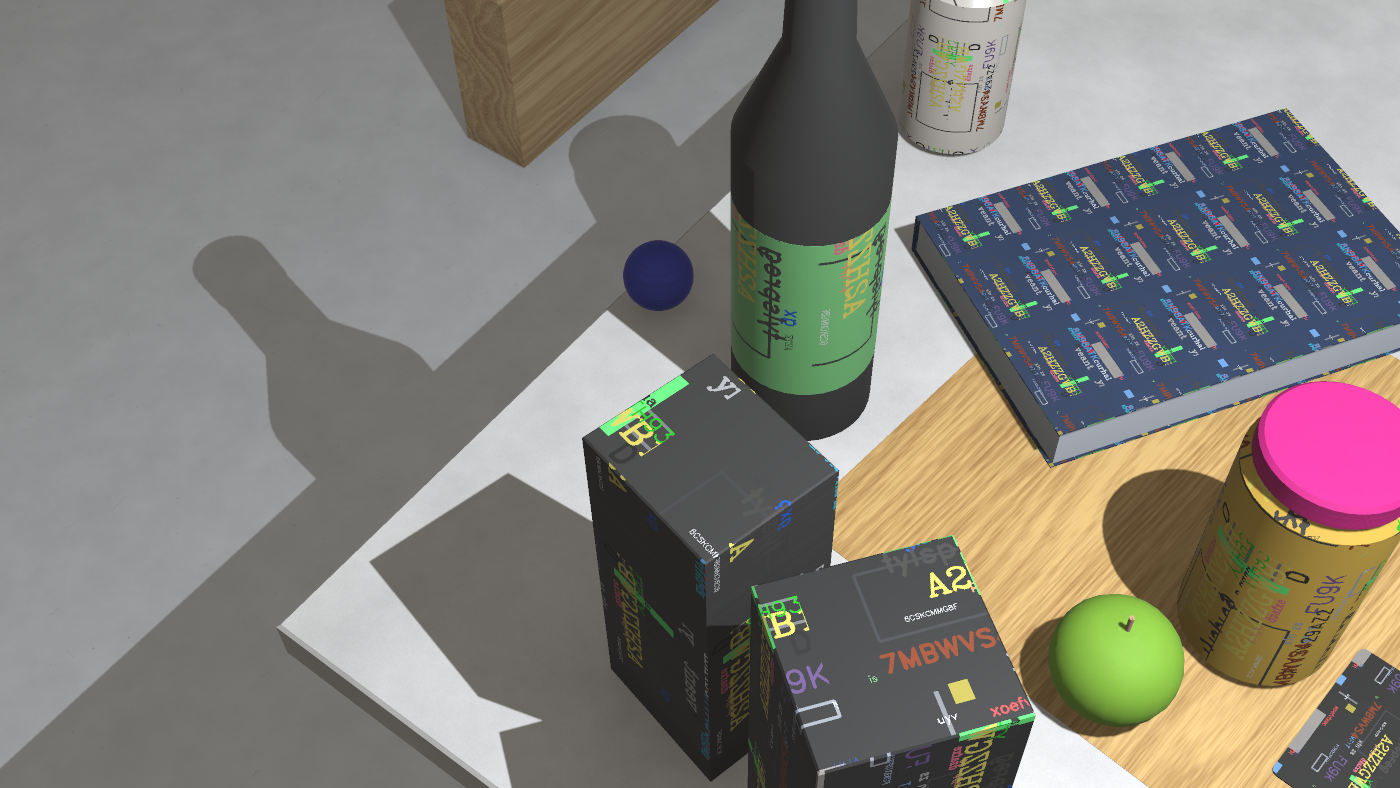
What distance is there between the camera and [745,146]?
703mm

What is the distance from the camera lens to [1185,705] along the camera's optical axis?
74.1 centimetres

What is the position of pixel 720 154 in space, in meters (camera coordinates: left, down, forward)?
(-0.026, -0.301, 1.984)

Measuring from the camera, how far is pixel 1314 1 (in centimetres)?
105.8

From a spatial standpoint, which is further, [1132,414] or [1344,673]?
[1132,414]

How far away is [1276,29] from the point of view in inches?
40.99

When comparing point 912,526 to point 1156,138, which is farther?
point 1156,138

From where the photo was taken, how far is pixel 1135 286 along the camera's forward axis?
865 mm

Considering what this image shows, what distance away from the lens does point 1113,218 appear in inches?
35.31

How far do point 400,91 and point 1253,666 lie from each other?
1575mm

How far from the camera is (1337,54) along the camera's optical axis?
40.35 inches

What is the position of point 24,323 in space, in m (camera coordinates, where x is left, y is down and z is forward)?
(0.782, -0.082, 1.829)

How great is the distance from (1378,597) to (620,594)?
0.38m

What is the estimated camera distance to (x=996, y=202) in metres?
0.91

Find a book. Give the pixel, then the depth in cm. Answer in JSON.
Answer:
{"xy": [1168, 282], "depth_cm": 86.6}

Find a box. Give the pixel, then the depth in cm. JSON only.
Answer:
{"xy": [700, 545], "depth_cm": 57.9}

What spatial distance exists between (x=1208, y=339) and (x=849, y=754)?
422mm

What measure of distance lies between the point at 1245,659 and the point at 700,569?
11.68 inches

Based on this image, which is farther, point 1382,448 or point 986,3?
point 986,3
